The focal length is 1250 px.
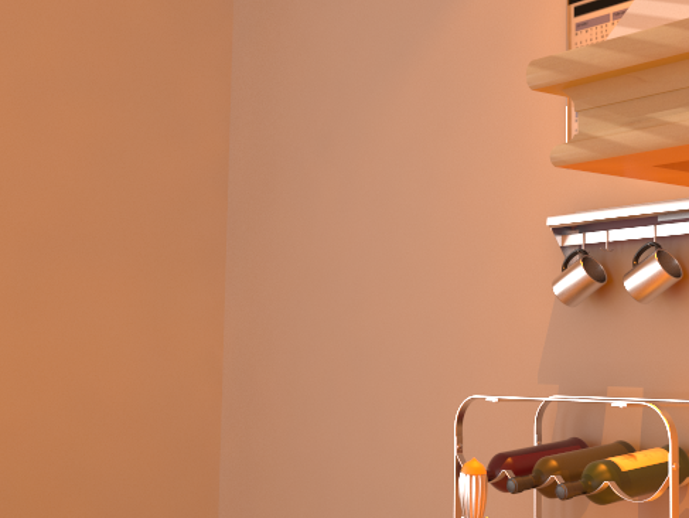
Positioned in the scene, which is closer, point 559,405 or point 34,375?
point 559,405

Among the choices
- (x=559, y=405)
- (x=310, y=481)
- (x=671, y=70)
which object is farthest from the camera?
(x=310, y=481)

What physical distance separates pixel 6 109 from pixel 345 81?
87cm

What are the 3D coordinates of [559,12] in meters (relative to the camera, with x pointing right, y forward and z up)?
(0.43, 2.49, 0.49)

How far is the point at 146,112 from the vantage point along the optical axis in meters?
3.43

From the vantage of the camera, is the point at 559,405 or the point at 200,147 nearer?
the point at 559,405

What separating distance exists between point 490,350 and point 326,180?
0.76 m

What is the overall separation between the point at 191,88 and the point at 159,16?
8.5 inches

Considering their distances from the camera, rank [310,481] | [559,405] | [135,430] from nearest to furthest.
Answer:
[559,405] → [310,481] → [135,430]

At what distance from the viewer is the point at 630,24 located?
1.48 metres

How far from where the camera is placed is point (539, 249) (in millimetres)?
2495

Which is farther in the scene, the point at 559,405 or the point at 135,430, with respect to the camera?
the point at 135,430

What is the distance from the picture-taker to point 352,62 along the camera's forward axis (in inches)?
121

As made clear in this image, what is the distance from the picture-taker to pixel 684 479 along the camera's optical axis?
6.91 feet

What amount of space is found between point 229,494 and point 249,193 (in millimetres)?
823

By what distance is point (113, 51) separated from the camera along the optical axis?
3.39 meters

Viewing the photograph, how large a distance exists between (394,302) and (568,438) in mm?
627

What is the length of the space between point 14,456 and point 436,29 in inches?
58.4

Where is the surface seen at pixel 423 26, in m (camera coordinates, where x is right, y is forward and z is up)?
(0.18, 2.86, 0.53)

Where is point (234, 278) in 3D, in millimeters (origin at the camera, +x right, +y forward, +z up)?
(-305, 3500, -53)

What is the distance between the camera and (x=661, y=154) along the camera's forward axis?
1.40 meters

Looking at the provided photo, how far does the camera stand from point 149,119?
3434mm

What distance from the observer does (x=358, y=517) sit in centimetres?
294
